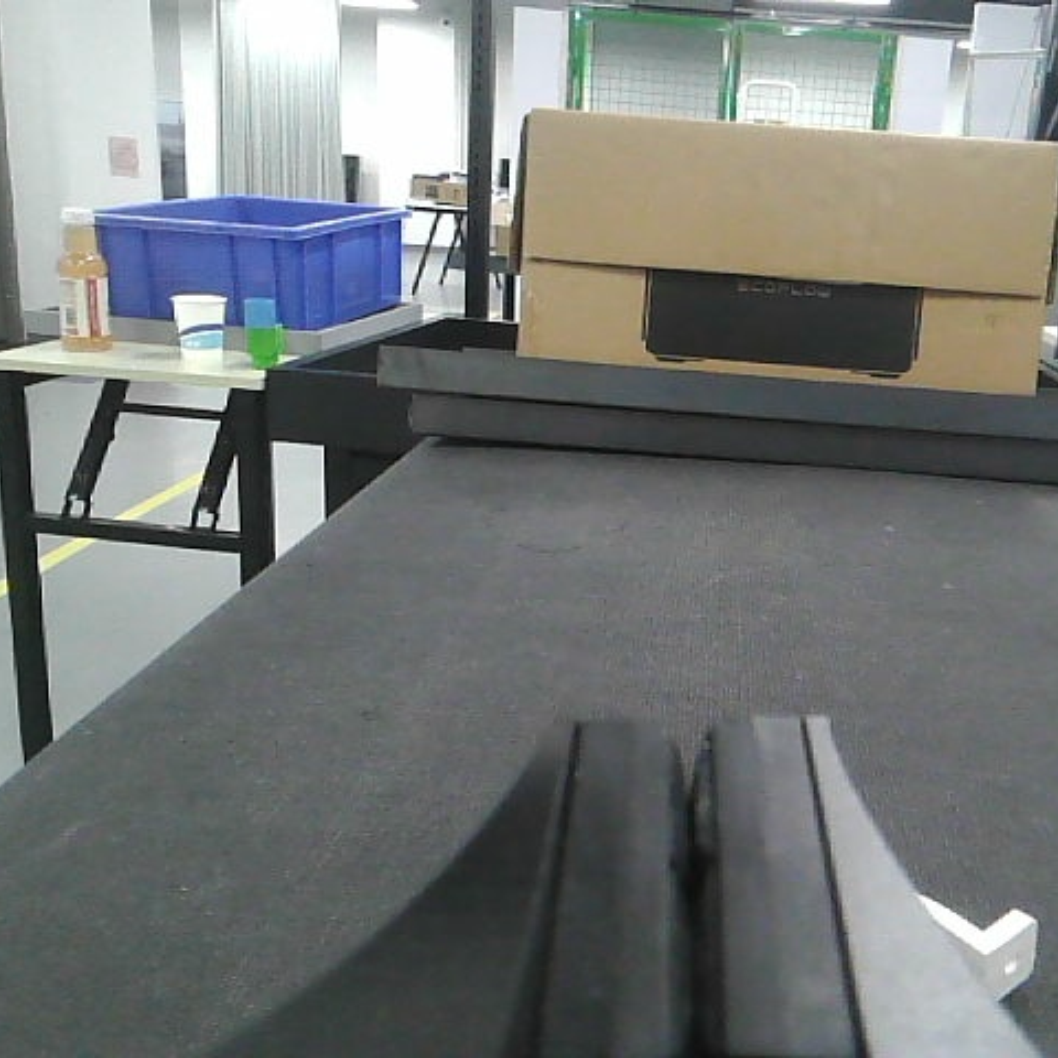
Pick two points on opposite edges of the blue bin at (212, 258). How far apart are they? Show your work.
Physical size ≈ 45.2 cm
Endpoints: (102, 251), (399, 271)
Apparent size = sqrt((399 - 102)^2 + (271 - 251)^2) = 298 px
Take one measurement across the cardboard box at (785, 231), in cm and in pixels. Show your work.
Physical size ≈ 21.3 cm
Endpoints: (776, 372), (793, 128)
Apparent size = sqrt((793 - 776)^2 + (372 - 128)^2) = 245 px
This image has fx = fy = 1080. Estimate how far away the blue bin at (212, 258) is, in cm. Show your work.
Distance from the camera = focal length * physical size / apparent size = 1080 * 45.2 / 298 = 163.8 cm
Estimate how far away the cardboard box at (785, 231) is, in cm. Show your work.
Distance from the camera = focal length * physical size / apparent size = 1080 * 21.3 / 245 = 93.9 cm
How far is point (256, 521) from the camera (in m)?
1.436
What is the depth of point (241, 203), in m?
1.880
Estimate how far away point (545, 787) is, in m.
0.096
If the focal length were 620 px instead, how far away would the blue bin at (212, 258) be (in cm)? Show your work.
Distance from the camera = focal length * physical size / apparent size = 620 * 45.2 / 298 = 94.0 cm
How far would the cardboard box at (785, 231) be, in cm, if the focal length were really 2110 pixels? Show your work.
Distance from the camera = focal length * physical size / apparent size = 2110 * 21.3 / 245 = 183.4 cm
